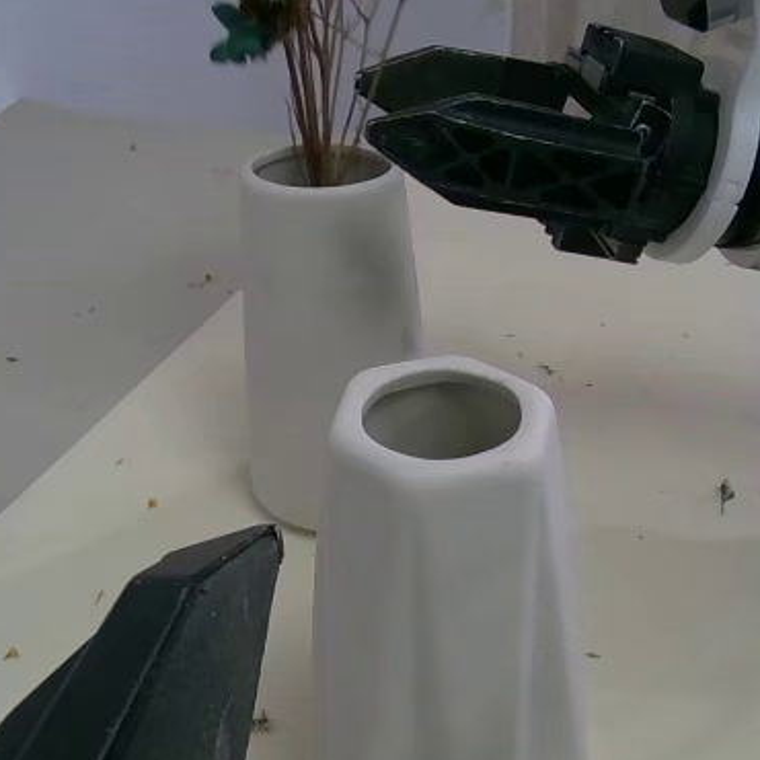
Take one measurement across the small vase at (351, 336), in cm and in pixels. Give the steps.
Real size ≈ 6.2 cm
Endpoints: (246, 340), (418, 335)
Size in pixels = √((418 − 246)² + (340 − 335)²) = 172 px
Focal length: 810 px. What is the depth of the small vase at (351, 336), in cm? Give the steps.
Depth = focal length × real size / size in pixels = 810 × 6.2 / 172 = 29.2 cm
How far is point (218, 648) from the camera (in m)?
0.080
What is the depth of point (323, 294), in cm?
27.0
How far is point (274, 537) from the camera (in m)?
0.102
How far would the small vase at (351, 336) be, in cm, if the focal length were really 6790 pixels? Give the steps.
Depth = focal length × real size / size in pixels = 6790 × 6.2 / 172 = 244.8 cm
